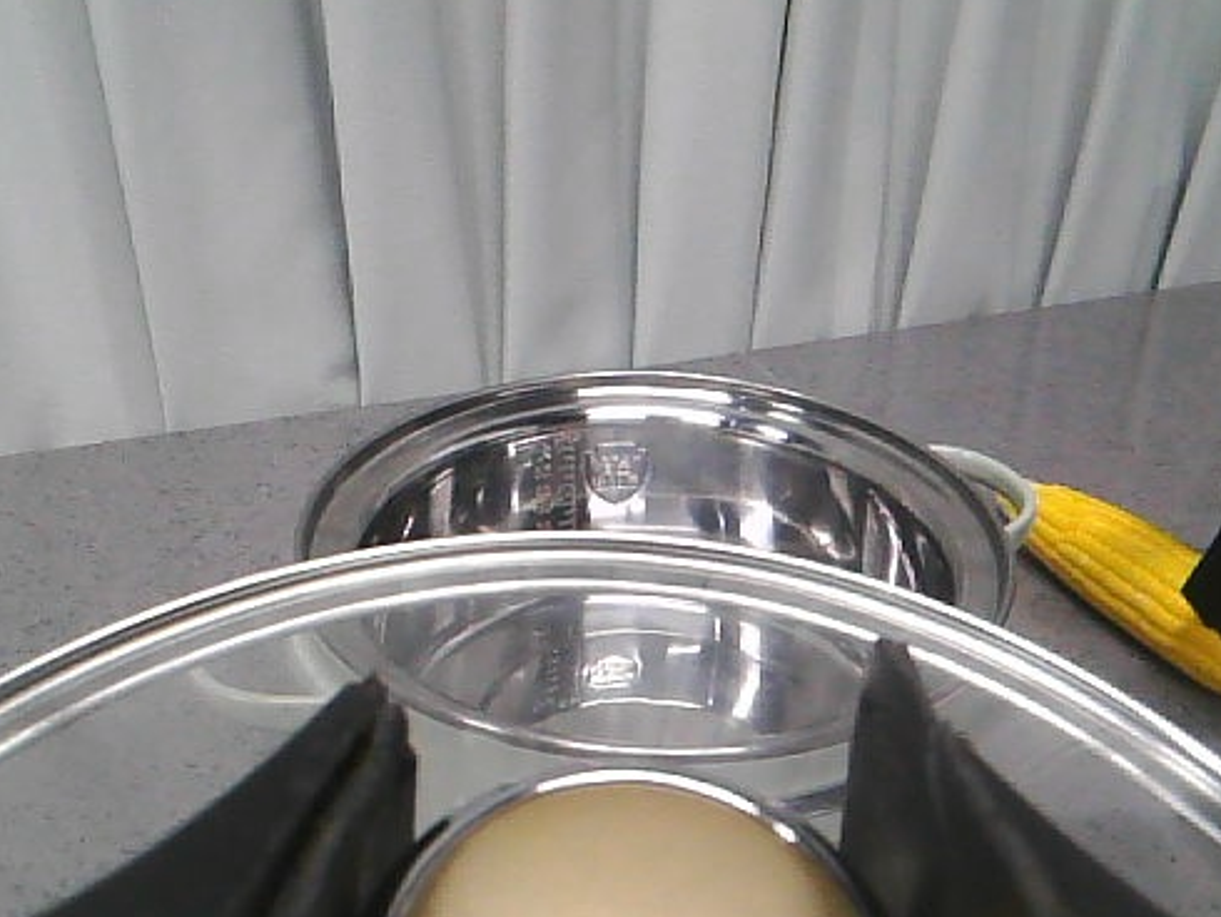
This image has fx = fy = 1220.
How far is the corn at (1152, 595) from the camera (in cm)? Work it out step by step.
True size ≈ 4.9 cm
Edges: (1128, 632), (1187, 545)
Size in the image = √((1187 - 1128)² + (632 - 545)²) = 105 px
Distance from the camera = focal length · true size / size in the image = 1220 · 4.9 / 105 = 56.9 cm
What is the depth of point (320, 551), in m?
0.39
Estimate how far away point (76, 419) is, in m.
0.71
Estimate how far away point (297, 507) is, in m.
0.67
